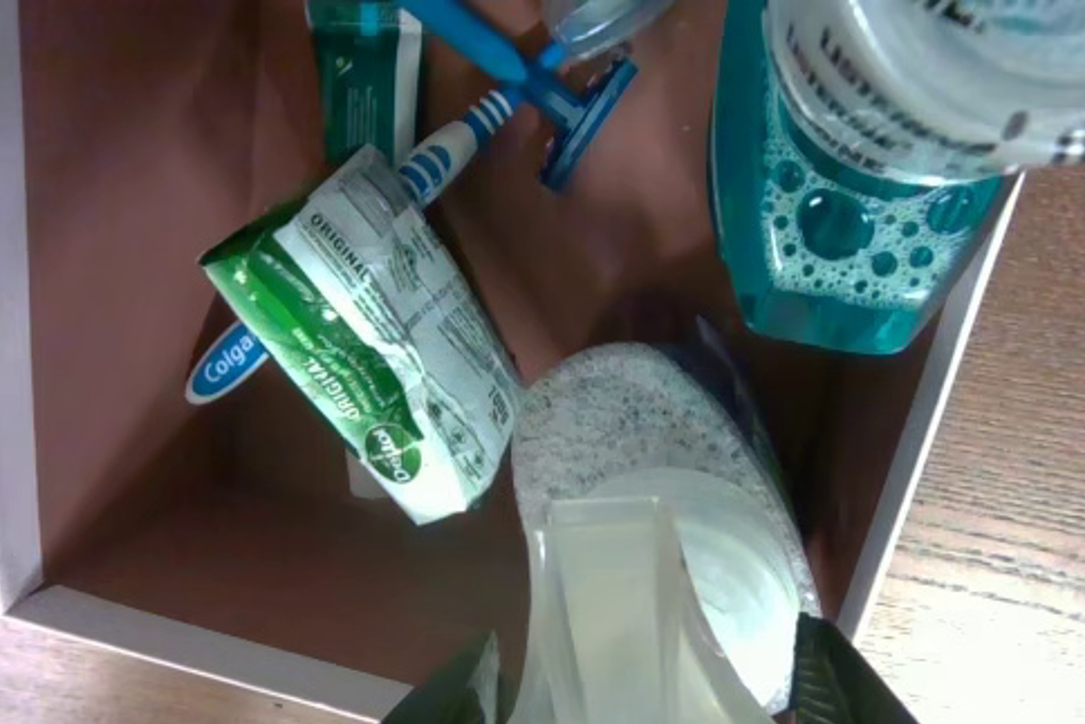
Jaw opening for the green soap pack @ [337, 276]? 5.2 cm
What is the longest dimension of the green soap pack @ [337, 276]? 8.3 cm
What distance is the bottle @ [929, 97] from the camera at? 4.5 cm
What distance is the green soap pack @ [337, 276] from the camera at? 16.1 cm
